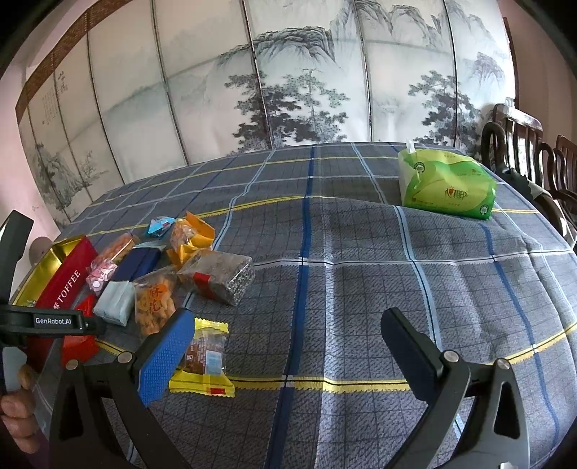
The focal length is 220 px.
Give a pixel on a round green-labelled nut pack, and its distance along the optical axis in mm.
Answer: I can't answer that: there isn't a round green-labelled nut pack in the photo.
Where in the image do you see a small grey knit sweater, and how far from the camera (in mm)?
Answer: I can't answer that: there isn't a small grey knit sweater in the photo.
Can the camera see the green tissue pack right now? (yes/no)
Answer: Yes.
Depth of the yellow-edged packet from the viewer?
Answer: Approximately 121 mm.
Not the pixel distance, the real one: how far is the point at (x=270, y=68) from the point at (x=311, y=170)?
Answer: Approximately 731 mm.
